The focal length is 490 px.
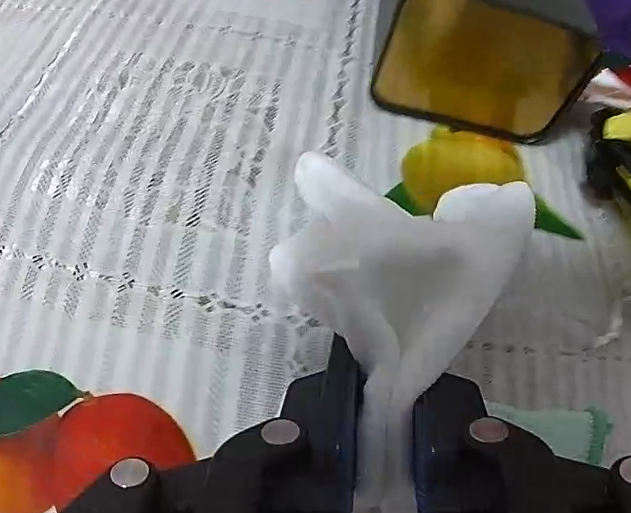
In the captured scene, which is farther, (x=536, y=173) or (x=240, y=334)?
(x=536, y=173)

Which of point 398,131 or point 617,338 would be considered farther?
point 398,131

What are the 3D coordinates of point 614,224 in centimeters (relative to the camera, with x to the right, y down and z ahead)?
(12.8, -1.2, 18.0)

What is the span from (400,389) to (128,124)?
0.132 metres

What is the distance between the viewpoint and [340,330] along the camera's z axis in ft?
0.360

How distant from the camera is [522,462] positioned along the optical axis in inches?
2.68

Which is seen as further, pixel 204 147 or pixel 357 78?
pixel 357 78

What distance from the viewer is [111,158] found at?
0.512ft

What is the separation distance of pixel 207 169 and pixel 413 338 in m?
0.095

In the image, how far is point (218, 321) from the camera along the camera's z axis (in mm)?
138

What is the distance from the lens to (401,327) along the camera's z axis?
10.2 centimetres

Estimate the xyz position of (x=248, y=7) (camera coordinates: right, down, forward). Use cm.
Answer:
(-3.4, -11.4, 20.4)

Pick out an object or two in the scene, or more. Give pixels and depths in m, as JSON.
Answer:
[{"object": "counter", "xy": [87, 170], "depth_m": 0.152}, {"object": "white cloth", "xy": [412, 273], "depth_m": 0.104}]

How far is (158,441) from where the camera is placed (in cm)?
12.0

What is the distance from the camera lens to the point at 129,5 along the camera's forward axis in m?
0.195

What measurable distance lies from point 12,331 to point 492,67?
18.4 cm

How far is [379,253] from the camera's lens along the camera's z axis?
106 mm

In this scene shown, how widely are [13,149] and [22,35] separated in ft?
0.231
